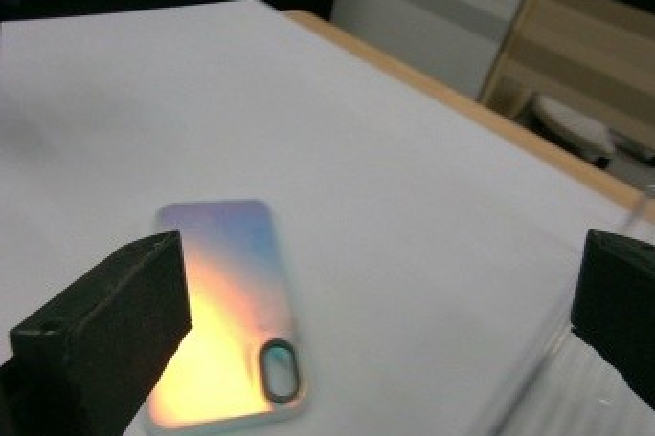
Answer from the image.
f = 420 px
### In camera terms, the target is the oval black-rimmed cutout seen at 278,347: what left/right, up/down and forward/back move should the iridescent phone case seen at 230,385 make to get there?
right: 2.1 centimetres, up: 1.4 centimetres, forward: 1.7 centimetres

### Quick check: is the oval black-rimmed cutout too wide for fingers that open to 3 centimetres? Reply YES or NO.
NO

